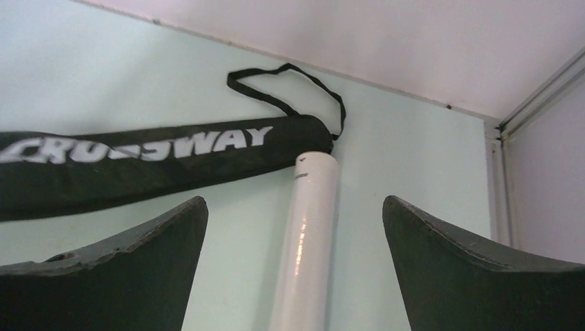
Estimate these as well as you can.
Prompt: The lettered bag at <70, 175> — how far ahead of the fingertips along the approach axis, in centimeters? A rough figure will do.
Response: 16 centimeters.

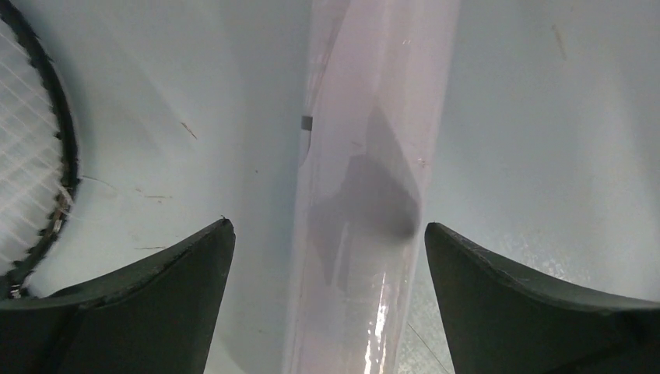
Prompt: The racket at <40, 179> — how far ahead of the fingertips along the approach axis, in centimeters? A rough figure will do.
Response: 2 centimeters.

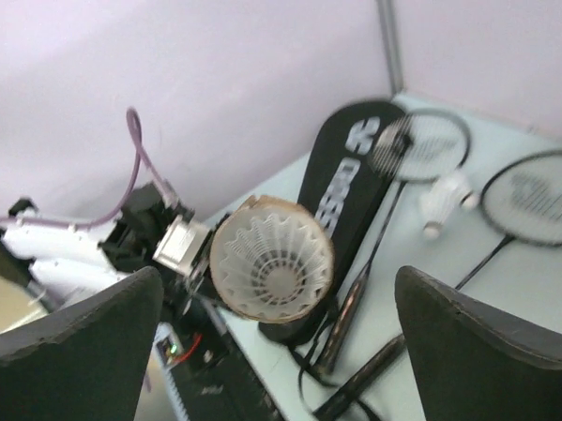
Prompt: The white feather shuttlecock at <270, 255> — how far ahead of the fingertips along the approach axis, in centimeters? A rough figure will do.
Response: 5 centimeters.

